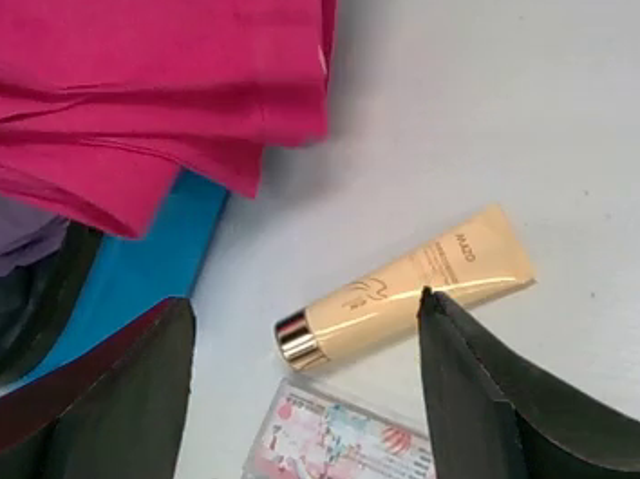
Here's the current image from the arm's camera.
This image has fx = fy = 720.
Query: Compute the position of the cream tube relative to the camera in meters. Axis convention: x right, y up, z backward.
Result: (0.079, -0.026, -0.385)
